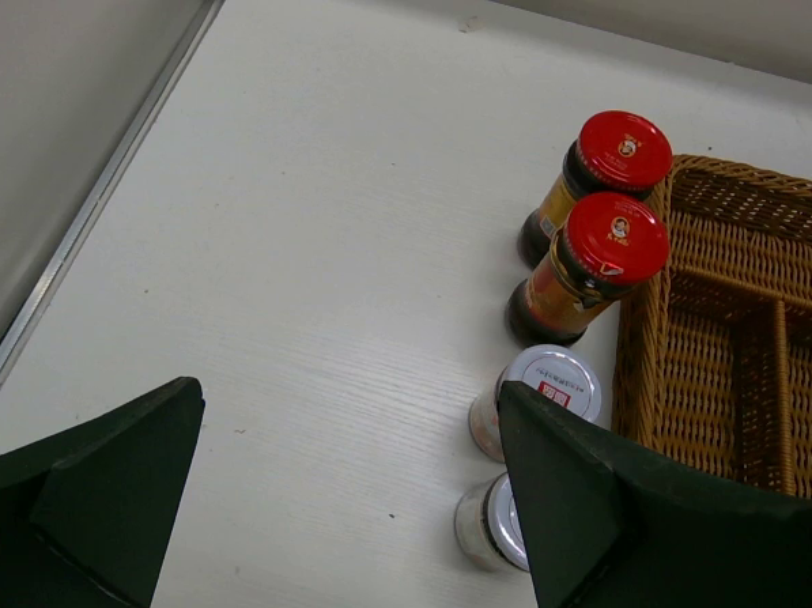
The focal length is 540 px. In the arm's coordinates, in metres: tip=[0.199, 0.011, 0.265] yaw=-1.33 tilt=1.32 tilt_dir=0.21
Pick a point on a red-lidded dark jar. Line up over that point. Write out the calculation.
Red-lidded dark jar: at (611, 248)
Going straight down, the gripper lands at: (318, 506)
Offset right in the picture ≈ 0.170 m
Offset up in the picture ≈ 0.138 m
Picture right, in the arm's axes = (cos(yaw), sin(yaw)) = (cos(-1.33), sin(-1.33)) = (0.238, -0.971)
Picture up, in the arm's axes = (-sin(yaw), cos(yaw)) = (0.971, 0.238)
Move = offset right × picture right + offset up × picture up = 0.170 × (0.238, -0.971) + 0.138 × (0.971, 0.238) = (0.174, -0.132) m
New position = tip + move = (0.199, 0.011) + (0.174, -0.132) = (0.373, -0.121) m
Length of the move = √(0.174² + (-0.132)²) = 0.218 m
Lined up before moving (within 0.02 m)? 0.218 ≥ 0.02, so no
